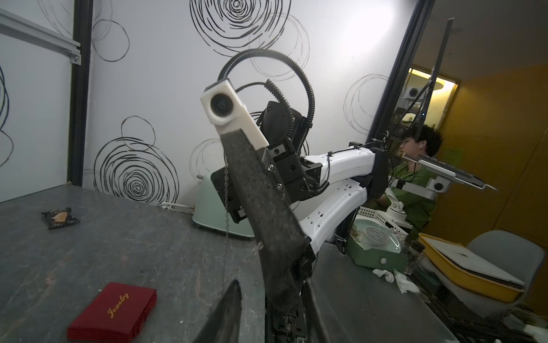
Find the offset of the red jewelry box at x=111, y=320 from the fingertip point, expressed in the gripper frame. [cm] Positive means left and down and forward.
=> (25.3, 24.2, 10.8)
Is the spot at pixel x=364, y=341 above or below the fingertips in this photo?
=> below
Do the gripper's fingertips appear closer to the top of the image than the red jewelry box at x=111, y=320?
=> yes
